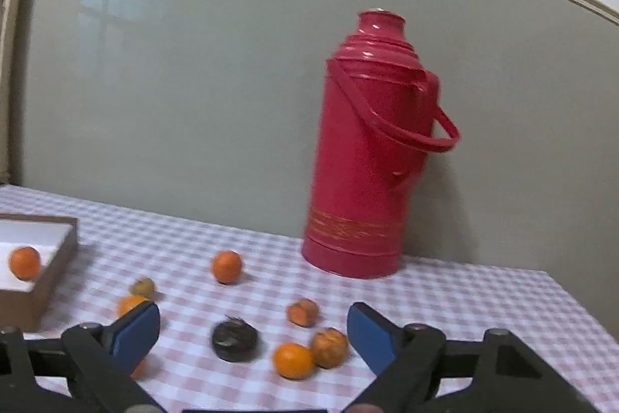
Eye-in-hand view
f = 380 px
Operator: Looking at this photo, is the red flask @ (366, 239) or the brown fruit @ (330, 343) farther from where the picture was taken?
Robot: The red flask
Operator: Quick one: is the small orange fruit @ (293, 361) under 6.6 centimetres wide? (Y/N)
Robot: Y
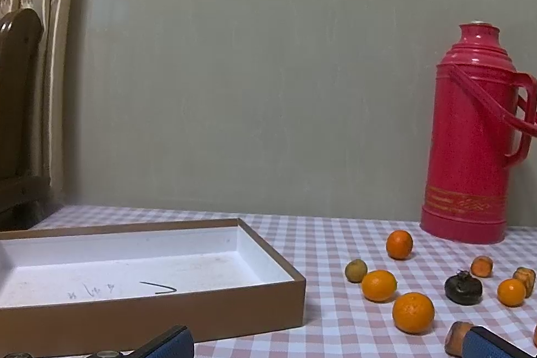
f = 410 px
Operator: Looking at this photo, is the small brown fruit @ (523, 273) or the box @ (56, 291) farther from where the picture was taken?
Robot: The small brown fruit
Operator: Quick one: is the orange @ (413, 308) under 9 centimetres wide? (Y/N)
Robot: Y
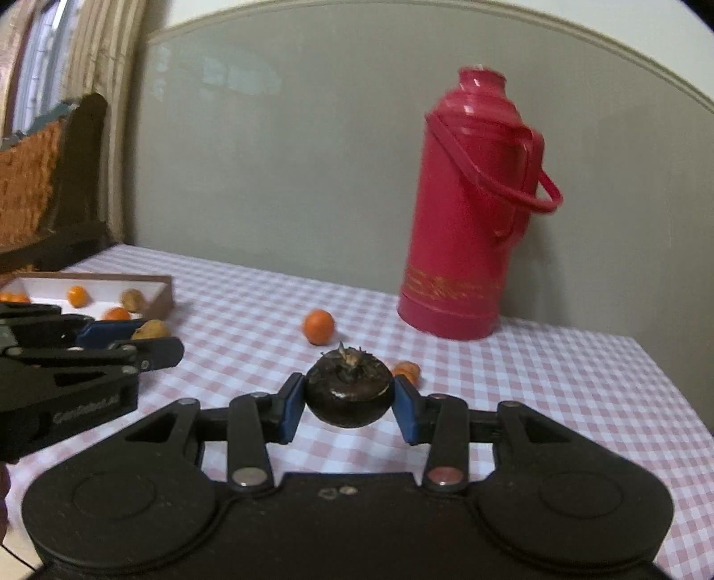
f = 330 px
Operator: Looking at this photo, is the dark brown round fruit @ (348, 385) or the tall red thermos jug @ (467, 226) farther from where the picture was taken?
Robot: The tall red thermos jug
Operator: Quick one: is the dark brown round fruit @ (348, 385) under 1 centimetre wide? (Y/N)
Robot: N
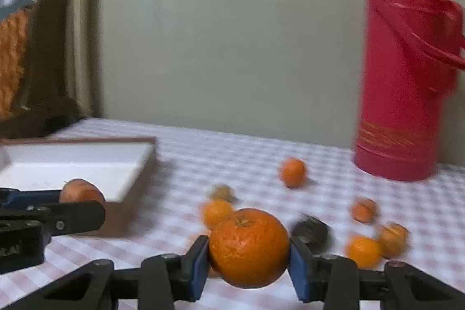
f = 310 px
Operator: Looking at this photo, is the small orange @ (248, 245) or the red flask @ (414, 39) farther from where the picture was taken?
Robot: The red flask
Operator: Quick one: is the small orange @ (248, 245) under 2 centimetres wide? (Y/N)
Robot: N
